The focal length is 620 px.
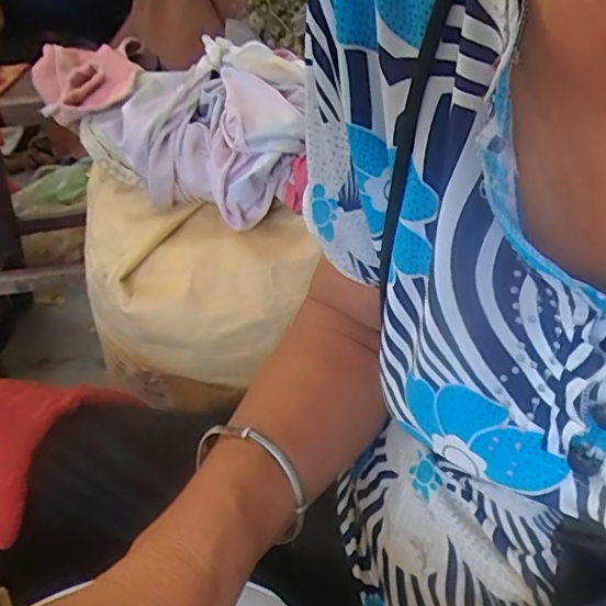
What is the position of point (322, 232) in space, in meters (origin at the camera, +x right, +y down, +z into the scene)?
(0.010, -0.036, 0.317)

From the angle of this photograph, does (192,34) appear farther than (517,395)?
Yes

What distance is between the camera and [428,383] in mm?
256

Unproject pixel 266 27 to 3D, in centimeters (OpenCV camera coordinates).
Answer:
(-5.8, -43.3, 97.0)

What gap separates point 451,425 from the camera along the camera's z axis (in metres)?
0.254

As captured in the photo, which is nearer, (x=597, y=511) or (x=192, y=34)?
(x=597, y=511)

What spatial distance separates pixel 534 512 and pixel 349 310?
13.9 centimetres

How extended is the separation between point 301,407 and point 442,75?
0.593 ft

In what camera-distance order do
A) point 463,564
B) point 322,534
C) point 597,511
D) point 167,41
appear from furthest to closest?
point 167,41
point 322,534
point 463,564
point 597,511

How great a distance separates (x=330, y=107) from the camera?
0.272 metres

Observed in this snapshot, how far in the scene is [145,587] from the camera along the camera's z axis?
0.232 meters

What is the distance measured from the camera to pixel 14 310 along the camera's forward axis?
1.105 meters

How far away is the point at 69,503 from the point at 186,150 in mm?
298

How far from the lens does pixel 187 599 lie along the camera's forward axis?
232 millimetres

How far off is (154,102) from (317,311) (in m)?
0.303

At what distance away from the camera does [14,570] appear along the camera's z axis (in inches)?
16.09

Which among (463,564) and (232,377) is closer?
(463,564)

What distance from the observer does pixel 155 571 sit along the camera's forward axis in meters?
0.242

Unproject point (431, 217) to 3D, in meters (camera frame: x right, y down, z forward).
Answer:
(0.050, -0.033, 0.240)

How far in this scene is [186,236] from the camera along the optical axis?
0.540 metres

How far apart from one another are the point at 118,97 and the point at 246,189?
18.6 centimetres

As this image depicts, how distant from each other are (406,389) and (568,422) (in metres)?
0.073

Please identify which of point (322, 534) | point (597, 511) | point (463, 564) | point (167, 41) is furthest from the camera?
point (167, 41)
